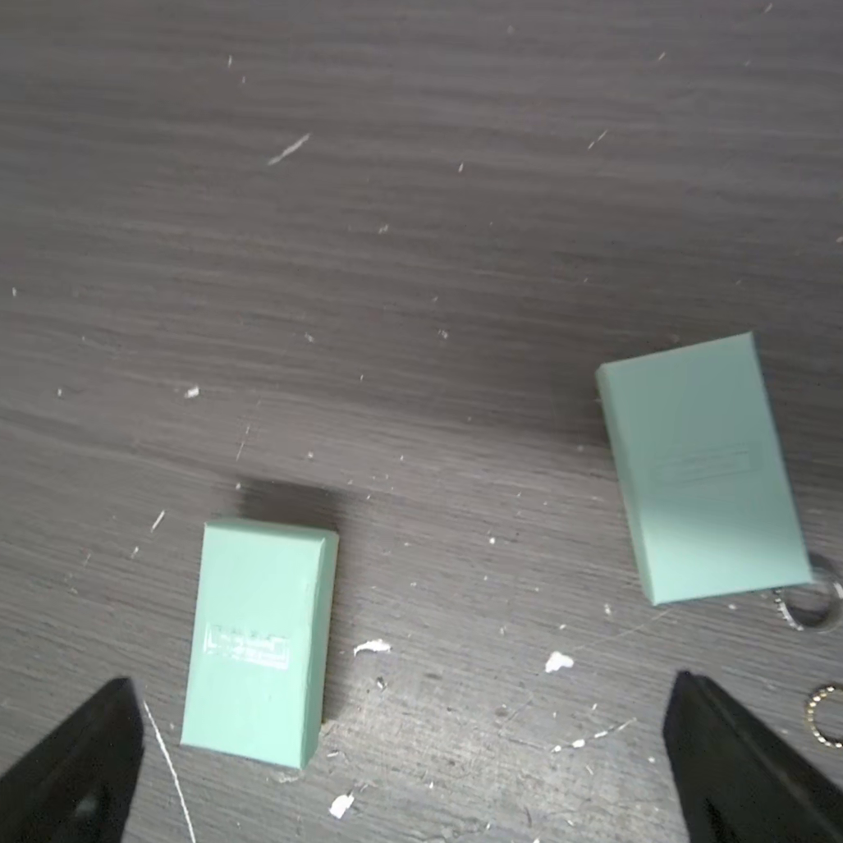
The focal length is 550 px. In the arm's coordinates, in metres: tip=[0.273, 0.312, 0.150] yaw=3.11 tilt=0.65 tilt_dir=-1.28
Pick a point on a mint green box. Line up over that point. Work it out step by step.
Mint green box: pixel (689, 418)
Spot straight below the gripper: (500, 570)
Gap right in the picture ~ 0.069 m
Gap up in the picture ~ 0.055 m
Picture right, in the arm's axes = (cos(yaw), sin(yaw)) = (cos(3.11), sin(3.11)) = (-1.000, 0.032)
Picture up, in the arm's axes = (-sin(yaw), cos(yaw)) = (-0.032, -1.000)
Move = gap right * picture right + gap up * picture up = 0.069 * (-1.000, 0.032) + 0.055 * (-0.032, -1.000) = (-0.071, -0.053) m
Target = tip + move = (0.273, 0.312) + (-0.071, -0.053) = (0.202, 0.259) m
Distance to move = sqrt((-0.071)**2 + (-0.053)**2) = 0.089 m
Lined up to begin with (within 0.02 m)? 0.089 >= 0.02, so no
